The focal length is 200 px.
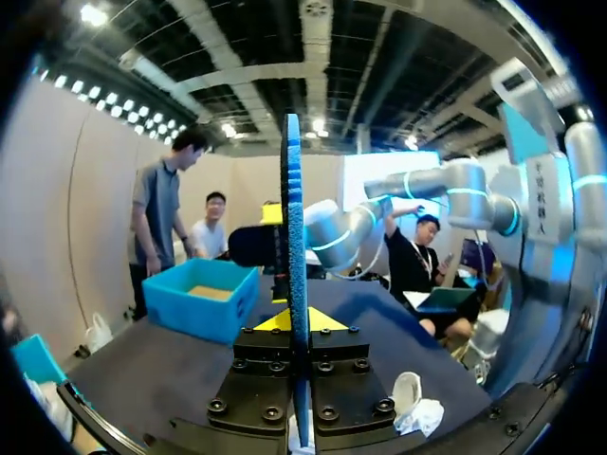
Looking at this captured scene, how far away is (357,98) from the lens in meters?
3.959

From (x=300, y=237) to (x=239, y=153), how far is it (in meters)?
6.684

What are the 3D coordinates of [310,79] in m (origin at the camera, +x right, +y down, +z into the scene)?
(0.190, -3.310, 3.420)

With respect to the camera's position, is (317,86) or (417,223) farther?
(317,86)

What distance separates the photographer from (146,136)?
139.6 cm

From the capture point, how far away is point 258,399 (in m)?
0.048

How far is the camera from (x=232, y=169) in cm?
269.1

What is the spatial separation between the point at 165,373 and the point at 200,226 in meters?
1.548

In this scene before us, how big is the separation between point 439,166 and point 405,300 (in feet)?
3.603

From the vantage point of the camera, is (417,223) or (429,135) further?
(429,135)

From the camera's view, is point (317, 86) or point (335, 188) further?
point (317, 86)

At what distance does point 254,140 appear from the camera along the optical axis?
583.7 cm

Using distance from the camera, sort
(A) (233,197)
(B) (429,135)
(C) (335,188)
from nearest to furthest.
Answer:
(C) (335,188) < (A) (233,197) < (B) (429,135)

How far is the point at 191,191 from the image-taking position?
2.225 meters

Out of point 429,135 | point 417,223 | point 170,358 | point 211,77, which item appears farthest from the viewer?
point 429,135

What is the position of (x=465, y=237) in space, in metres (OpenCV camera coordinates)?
(2.247, 0.076, 2.087)

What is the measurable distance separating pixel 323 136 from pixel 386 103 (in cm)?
237.4

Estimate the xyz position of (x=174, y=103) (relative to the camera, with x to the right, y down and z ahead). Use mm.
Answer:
(-3526, -3540, 3845)

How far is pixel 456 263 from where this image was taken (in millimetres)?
2115

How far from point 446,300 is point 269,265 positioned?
1151mm

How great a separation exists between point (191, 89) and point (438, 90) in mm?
5750

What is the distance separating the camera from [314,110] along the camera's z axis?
15.550 feet

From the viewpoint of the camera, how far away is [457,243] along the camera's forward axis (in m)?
2.106
